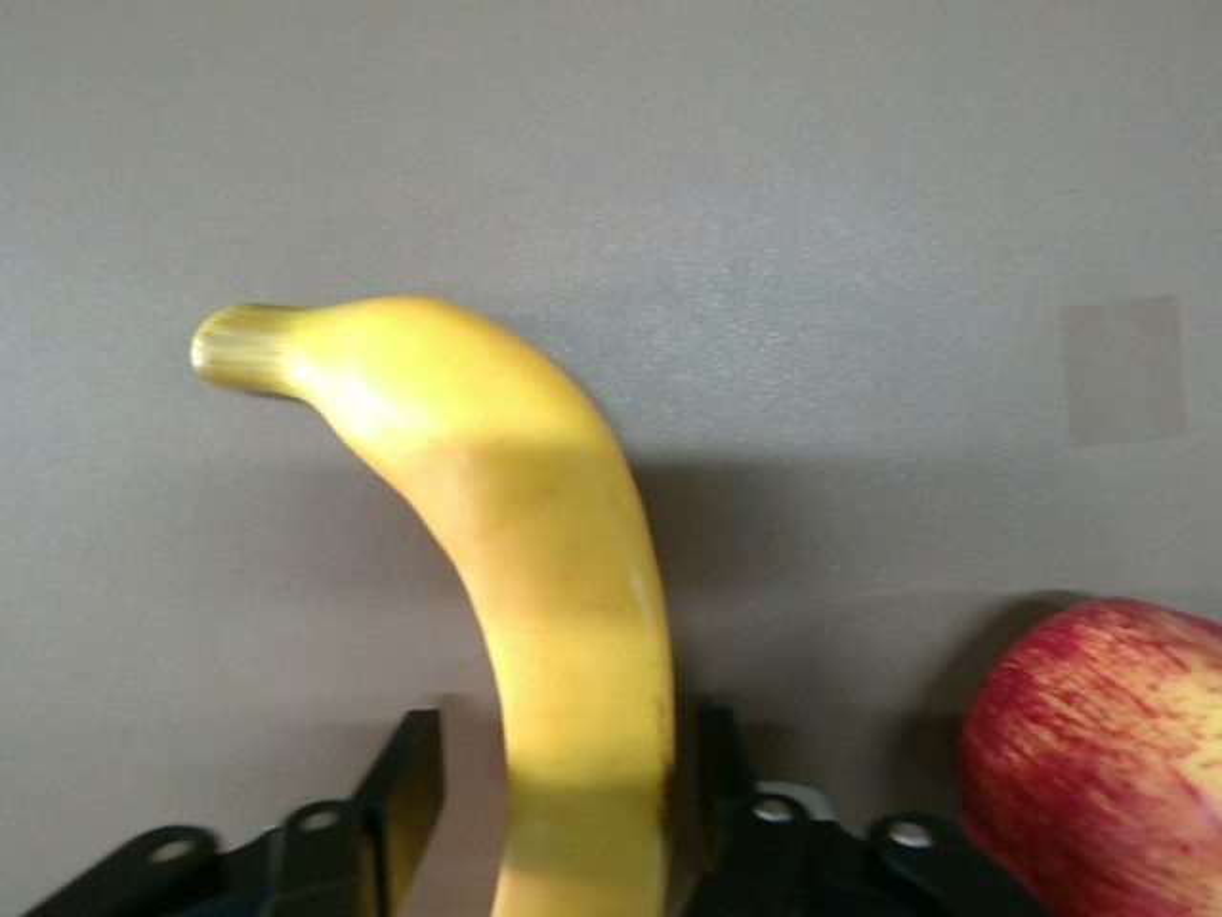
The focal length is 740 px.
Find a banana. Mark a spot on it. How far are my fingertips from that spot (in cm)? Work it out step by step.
Where the fingertips would meet: at (570, 746), depth ~ 16.4 cm
Banana: at (472, 425), depth ~ 13.0 cm
Ahead = object depth - fingertip depth = 13.0 - 16.4 = -3.4 cm
Right of the fingertips ~ -1.5 cm
Down from the fingertips ~ -7.0 cm
Distance = sqrt(ahead**2 + right**2 + down**2) = sqrt((-3.4)**2 + (-1.5)**2 + (-7.0)**2) = 7.9 cm
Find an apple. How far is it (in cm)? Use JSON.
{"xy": [1093, 726], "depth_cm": 11.6}
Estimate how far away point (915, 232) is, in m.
0.150
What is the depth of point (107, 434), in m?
0.161
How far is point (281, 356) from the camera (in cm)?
14.2
